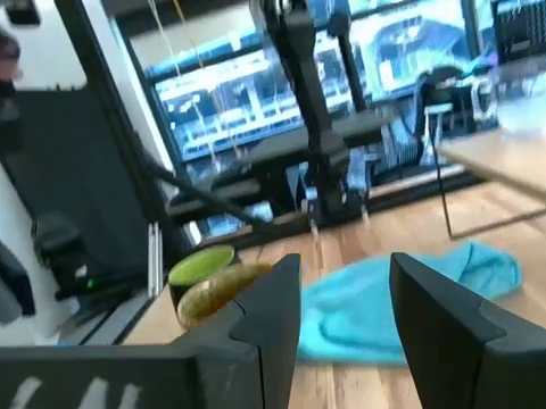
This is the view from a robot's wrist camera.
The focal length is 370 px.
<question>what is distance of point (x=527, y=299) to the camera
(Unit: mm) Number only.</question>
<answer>363</answer>
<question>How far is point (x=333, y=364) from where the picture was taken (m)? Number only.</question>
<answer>0.38</answer>
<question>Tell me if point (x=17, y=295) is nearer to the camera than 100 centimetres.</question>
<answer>No</answer>
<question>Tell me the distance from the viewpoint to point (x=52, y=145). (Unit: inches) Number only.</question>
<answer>115</answer>
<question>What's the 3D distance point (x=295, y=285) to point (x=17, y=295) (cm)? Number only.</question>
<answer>303</answer>
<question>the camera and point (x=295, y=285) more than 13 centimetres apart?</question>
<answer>No</answer>
